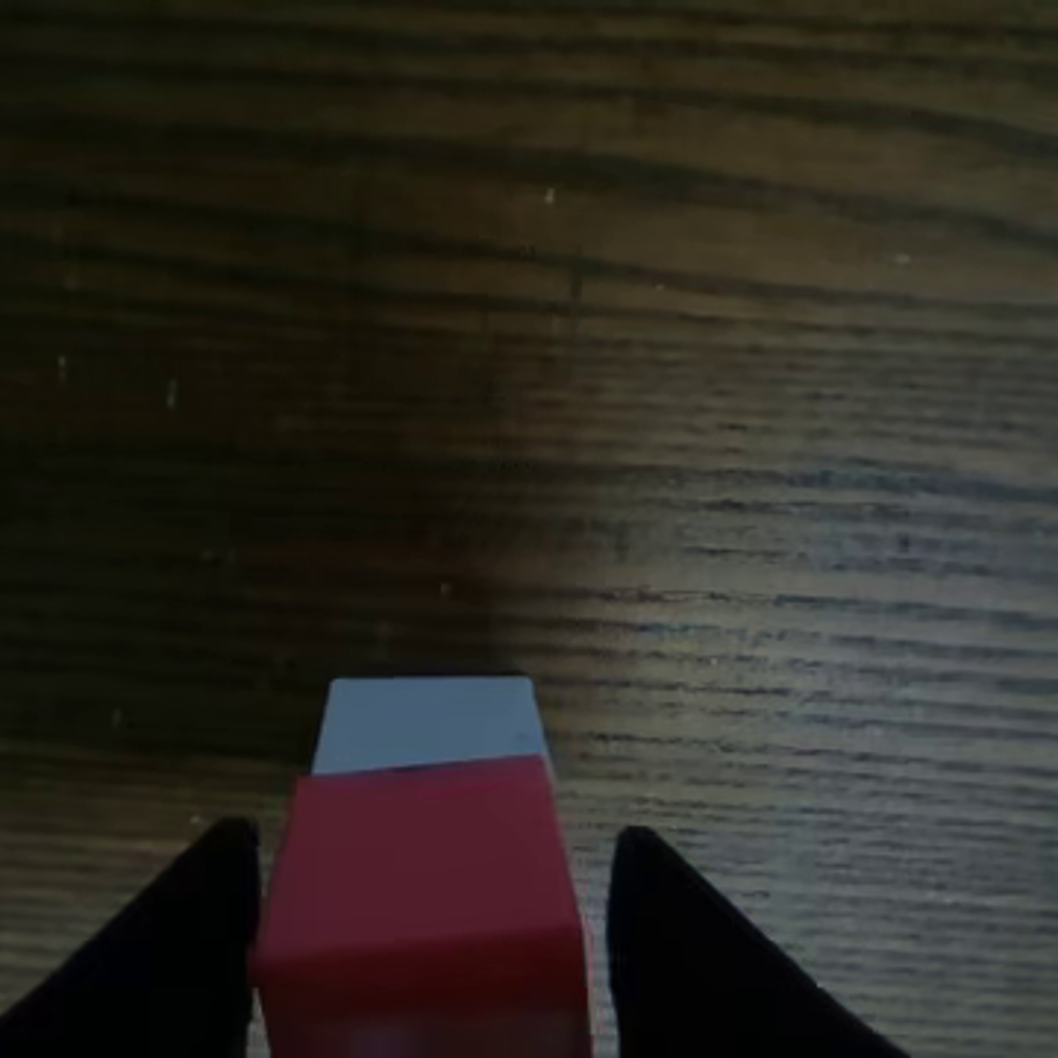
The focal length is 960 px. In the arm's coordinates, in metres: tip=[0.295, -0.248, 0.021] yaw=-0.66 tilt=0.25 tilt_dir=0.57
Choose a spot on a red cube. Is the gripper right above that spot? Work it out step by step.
Red cube: at (418, 959)
Going straight down, the gripper lands at: (422, 883)
Gap right in the image ≈ 0.000 m
Gap up in the image ≈ 0.009 m (as if seen from straight overhead; perspective puts the point's pixel below the landing spot)
Image right, in the arm's axes = (cos(yaw), sin(yaw)) = (cos(-0.66), sin(-0.66)) = (0.790, -0.613)
Image up, in the arm's axes = (-sin(yaw), cos(yaw)) = (0.613, 0.790)
Move = gap right · image right + gap up · image up = 0.000 · (0.790, -0.613) + 0.009 · (0.613, 0.790) = (0.006, 0.007) m
Target = tip + move = (0.295, -0.248) + (0.006, 0.007) = (0.301, -0.241) m
Distance to move = √(0.006² + 0.007²) = 0.009 m
Lined up (within 0.02 m)? 0.009 < 0.02, so yes
